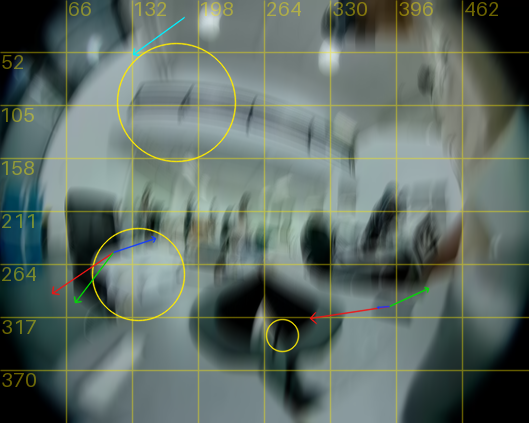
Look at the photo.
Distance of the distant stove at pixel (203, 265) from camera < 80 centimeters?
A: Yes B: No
A
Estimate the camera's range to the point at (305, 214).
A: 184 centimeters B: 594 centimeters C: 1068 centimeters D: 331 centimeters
B
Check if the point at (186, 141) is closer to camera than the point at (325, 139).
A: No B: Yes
B
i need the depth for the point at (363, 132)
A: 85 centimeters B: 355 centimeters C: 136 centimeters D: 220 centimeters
B
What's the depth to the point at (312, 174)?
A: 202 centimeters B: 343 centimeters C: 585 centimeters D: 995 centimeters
B
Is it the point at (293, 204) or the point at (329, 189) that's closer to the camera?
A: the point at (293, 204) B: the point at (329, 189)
B
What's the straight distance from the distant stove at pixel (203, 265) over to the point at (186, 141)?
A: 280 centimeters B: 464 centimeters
A
